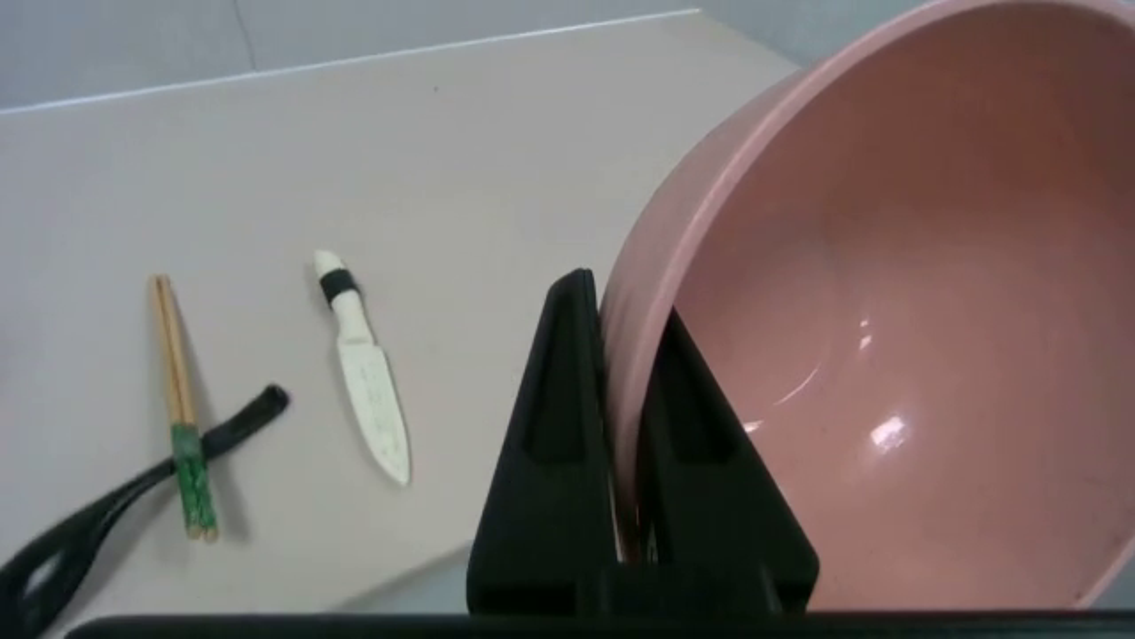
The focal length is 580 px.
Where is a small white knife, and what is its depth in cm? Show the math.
Position in the image: (369, 377)
Edge pixels: (341, 373), (387, 360)
Size in pixels = sqrt((387 - 341)**2 + (373 - 360)**2) = 48 px
Actual size ~ 2.9 cm
Depth = focal length * actual size / size in pixels = 580 * 2.9 / 48 = 35.0 cm
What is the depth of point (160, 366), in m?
0.372
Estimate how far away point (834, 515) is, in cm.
15.5
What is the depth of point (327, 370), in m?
0.374
